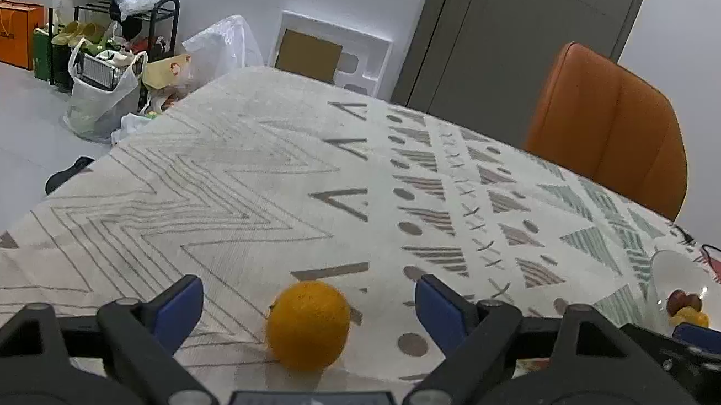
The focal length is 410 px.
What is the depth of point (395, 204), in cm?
30.8
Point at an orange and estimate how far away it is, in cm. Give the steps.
Location: (308, 324)
Edges: (266, 323), (350, 328)
Span in the image = sqrt((350 - 266)**2 + (328 - 323)**2) = 84 px
True span ~ 3.7 cm
Depth = focal length * true span / span in the image = 410 * 3.7 / 84 = 18.1 cm
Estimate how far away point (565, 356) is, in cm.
6.6
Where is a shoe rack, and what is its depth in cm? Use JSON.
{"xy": [117, 37], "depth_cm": 157.9}
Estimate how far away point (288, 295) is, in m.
0.18
